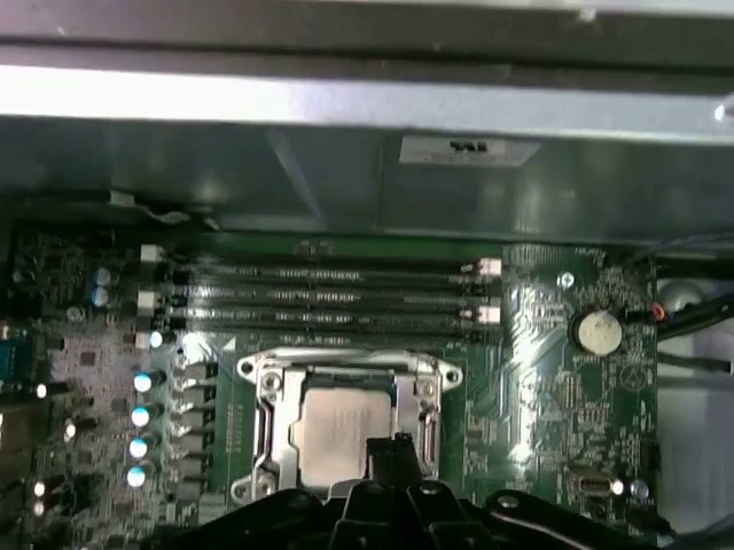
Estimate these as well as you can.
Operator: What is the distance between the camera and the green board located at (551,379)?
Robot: Approximately 0.209 m.
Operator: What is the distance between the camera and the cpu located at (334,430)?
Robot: Approximately 0.200 m.
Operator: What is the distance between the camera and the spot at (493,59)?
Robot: Approximately 0.064 m.
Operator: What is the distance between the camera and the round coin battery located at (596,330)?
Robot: Approximately 0.205 m.
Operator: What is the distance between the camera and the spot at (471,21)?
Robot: Approximately 0.064 m.
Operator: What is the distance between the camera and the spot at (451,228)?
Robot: Approximately 0.190 m.
